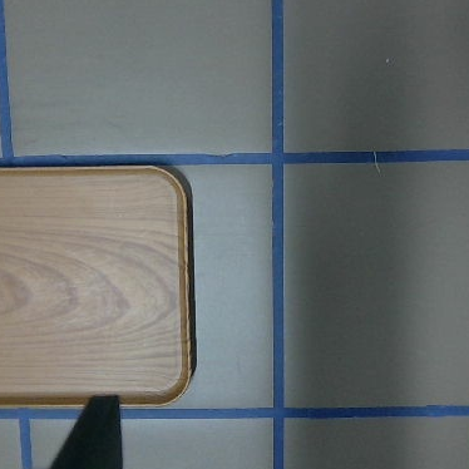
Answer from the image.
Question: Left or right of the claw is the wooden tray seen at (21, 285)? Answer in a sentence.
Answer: To grasp the wooden tray, the jaws have to slide left.

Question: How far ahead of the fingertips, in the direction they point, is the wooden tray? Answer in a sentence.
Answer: Measured along the approach axis, the fingertips are short of the wooden tray by 37.2 centimetres.

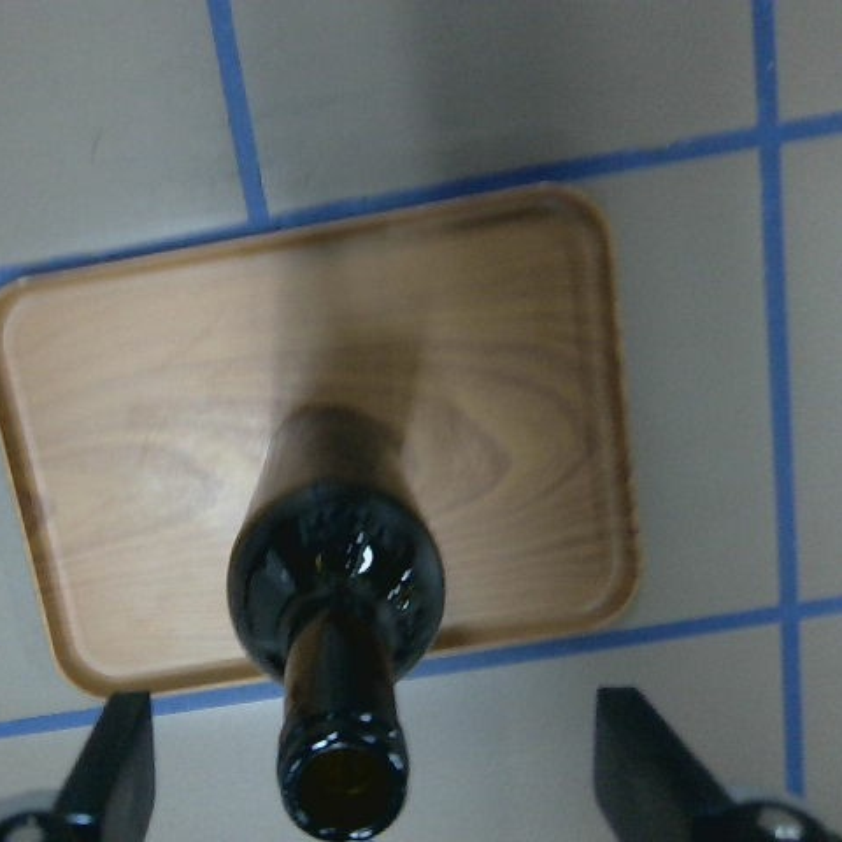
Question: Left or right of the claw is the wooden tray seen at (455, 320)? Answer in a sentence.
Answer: To grasp the wooden tray, the jaws have to slide right.

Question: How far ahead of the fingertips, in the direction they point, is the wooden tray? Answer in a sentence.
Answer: Measured along the approach axis, the fingertips are short of the wooden tray by 26.8 centimetres.

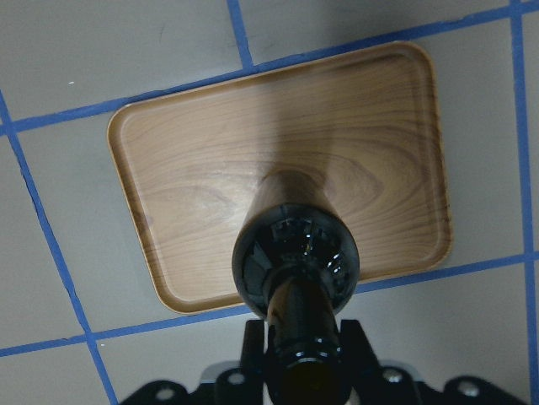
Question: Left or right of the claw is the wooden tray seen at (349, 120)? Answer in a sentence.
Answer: To grasp the wooden tray, the jaws have to slide right.

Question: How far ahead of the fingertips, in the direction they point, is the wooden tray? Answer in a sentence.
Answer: Measured along the approach axis, the fingertips are short of the wooden tray by 22.2 centimetres.

